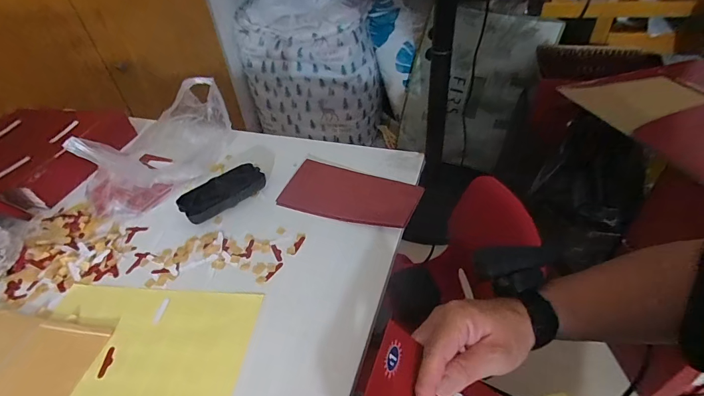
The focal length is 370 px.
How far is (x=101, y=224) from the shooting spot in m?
0.483

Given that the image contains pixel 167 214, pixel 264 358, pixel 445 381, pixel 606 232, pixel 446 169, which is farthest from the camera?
pixel 446 169

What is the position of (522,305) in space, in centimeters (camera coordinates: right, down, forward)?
(14.7, 9.3, 31.9)

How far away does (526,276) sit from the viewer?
0.328m

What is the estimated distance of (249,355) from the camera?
1.123 feet

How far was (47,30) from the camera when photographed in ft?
2.508

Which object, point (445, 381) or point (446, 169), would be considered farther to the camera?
point (446, 169)

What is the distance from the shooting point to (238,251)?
438 mm

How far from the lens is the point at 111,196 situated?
48.9 centimetres

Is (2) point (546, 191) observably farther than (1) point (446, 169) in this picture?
No

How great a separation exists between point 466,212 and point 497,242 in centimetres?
7.3

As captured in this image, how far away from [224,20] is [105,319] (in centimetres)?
116.3

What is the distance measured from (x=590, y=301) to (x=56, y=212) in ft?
2.134

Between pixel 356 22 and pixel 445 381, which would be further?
pixel 356 22

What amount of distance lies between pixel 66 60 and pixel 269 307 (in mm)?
815

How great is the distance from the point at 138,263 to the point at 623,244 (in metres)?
0.892

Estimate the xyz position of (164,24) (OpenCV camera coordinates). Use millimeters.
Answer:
(-602, -555, 1185)

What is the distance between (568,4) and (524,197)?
591 mm

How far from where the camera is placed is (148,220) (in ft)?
1.589

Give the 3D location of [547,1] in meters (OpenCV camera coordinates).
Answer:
(0.561, -0.563, 1.060)

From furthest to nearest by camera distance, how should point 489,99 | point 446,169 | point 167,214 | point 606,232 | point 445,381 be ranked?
point 446,169 > point 489,99 > point 606,232 > point 167,214 > point 445,381

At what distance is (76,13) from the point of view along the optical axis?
2.603 ft

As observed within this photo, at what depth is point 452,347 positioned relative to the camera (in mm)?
287
